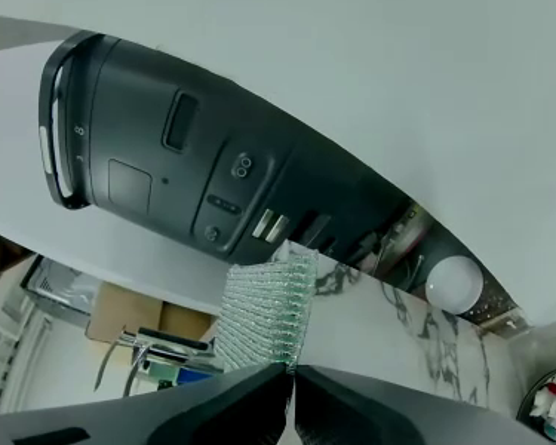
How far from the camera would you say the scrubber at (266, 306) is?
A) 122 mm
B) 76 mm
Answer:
A
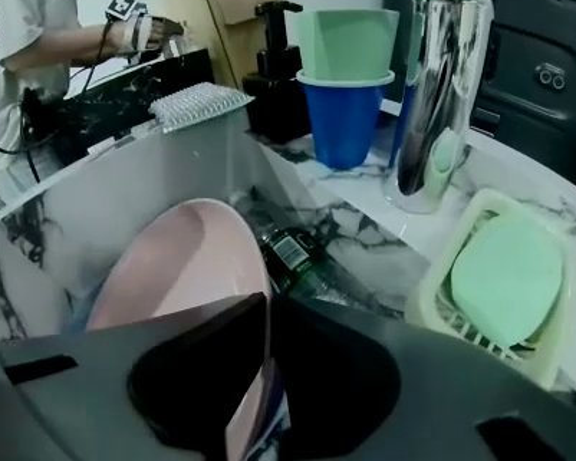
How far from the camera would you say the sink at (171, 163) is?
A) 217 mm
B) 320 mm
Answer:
A
